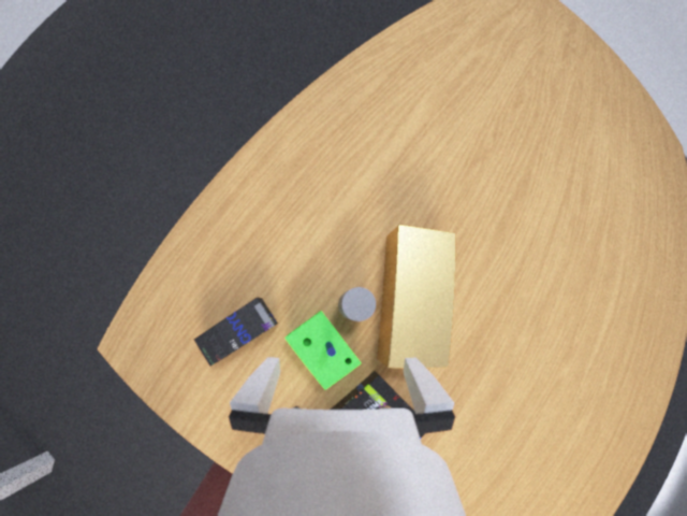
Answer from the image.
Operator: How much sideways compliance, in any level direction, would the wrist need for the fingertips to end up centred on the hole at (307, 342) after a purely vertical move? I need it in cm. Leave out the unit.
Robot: 2
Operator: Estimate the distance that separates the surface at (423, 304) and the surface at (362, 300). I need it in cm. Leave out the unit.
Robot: 6
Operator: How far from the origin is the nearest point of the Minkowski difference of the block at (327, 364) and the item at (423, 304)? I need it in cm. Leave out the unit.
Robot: 2
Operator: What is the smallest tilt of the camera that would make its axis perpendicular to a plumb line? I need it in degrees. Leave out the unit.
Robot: 79
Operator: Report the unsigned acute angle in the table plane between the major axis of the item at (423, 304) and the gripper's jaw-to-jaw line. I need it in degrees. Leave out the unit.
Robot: 85
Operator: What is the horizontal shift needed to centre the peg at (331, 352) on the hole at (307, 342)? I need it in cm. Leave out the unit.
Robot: 2
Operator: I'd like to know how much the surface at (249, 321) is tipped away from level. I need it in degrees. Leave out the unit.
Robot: 0
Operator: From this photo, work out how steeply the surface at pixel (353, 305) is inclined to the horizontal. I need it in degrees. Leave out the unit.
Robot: 0
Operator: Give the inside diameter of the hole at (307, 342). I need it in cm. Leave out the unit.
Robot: 1
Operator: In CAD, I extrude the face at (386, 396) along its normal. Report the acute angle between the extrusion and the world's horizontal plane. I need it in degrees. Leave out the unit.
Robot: 90
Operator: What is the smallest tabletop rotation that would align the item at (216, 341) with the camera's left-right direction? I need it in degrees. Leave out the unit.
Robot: 34
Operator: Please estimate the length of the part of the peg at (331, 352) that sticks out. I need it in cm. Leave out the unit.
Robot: 4
